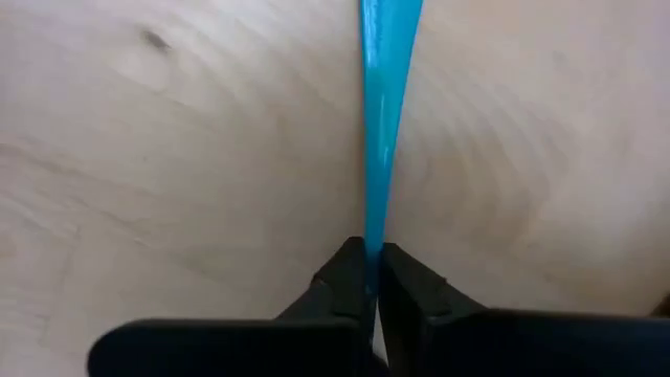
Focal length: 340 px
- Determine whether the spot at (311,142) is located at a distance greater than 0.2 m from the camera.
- No.
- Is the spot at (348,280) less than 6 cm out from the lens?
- No.
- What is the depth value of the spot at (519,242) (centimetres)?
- 11 cm.
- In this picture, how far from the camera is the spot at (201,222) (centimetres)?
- 10 cm.
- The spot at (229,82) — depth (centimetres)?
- 9 cm.
